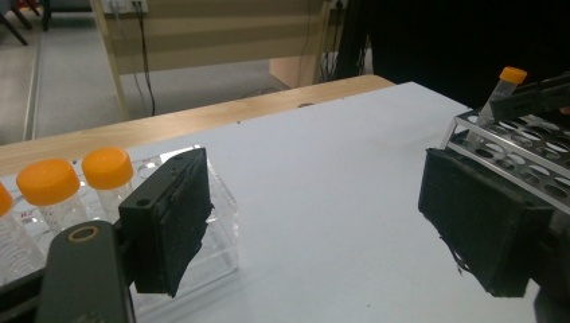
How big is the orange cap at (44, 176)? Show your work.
True span ≈ 2.2 cm
Endpoints: (37, 161), (58, 202)
Span in the image = sqrt((58 - 37)^2 + (202 - 161)^2) = 46 px
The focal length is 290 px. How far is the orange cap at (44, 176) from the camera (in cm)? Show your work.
Distance from the camera = focal length * true span / span in the image = 290 * 2.2 / 46 = 13.9 cm
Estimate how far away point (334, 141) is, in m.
0.397
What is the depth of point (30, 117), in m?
1.616
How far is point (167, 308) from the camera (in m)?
0.204
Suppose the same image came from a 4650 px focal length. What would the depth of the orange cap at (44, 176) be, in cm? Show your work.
Distance from the camera = focal length * true span / span in the image = 4650 * 2.2 / 46 = 222.4 cm
